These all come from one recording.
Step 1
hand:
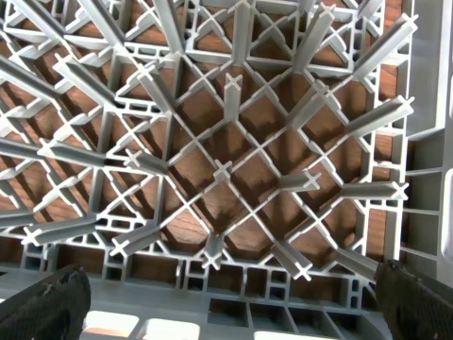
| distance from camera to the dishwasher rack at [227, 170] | 0.261m |
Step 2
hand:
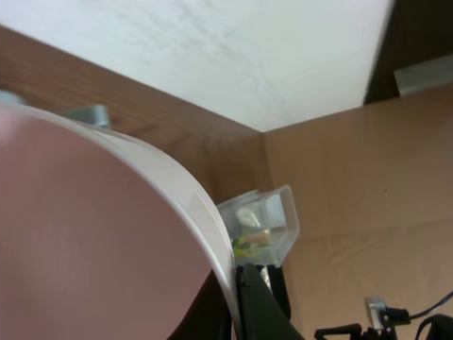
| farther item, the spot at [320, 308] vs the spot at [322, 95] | The spot at [320, 308] |
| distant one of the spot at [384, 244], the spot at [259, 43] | The spot at [384, 244] |
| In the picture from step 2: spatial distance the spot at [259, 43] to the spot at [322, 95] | 0.407m |
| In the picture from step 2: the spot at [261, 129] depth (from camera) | 1.077m |
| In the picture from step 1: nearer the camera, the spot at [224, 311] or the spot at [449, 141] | The spot at [449, 141] |
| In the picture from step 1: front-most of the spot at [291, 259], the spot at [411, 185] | The spot at [291, 259] |
